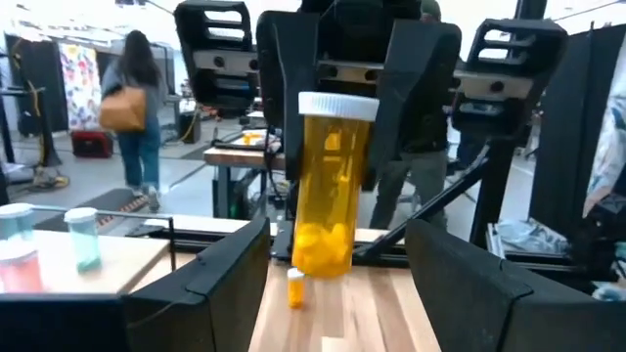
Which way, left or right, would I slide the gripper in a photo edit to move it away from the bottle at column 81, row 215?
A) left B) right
B
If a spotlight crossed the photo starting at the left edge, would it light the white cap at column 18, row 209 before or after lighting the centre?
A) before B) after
A
